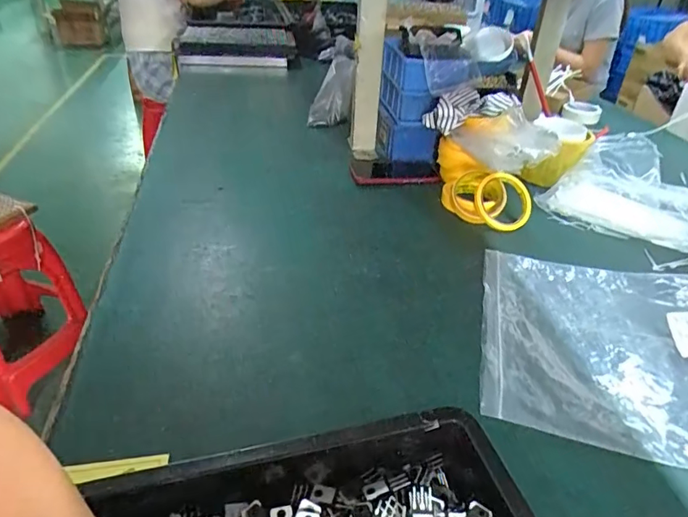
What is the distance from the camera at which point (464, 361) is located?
0.53 meters

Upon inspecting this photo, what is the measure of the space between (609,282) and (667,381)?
0.19 meters

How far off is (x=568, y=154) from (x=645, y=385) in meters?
0.52

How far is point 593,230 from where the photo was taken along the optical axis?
798 millimetres

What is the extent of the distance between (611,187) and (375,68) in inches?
20.79

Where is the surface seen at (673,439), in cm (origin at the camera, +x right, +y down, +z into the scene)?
(31.3, 17.1, 45.7)

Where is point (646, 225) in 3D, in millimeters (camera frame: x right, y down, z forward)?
(524, -57, 835)

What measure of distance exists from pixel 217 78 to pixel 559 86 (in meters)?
1.11

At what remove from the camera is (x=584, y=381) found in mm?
511

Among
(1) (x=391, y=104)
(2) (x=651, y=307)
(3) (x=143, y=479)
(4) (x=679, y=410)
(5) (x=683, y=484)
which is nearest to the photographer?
(3) (x=143, y=479)

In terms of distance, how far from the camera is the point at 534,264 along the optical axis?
681 millimetres

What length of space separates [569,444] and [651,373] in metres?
0.15

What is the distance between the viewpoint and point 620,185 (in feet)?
2.85

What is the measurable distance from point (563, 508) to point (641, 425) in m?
0.14

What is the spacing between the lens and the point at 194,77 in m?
1.59

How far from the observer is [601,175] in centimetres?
87.4

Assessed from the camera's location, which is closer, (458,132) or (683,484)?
(683,484)

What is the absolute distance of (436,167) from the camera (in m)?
0.99

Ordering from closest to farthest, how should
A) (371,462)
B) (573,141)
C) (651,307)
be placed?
(371,462) → (651,307) → (573,141)

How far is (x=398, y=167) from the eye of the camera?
100.5 centimetres

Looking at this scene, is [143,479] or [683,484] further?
[683,484]

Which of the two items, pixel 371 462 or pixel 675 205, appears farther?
pixel 675 205

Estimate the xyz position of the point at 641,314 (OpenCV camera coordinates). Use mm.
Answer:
(378, 71, 612)
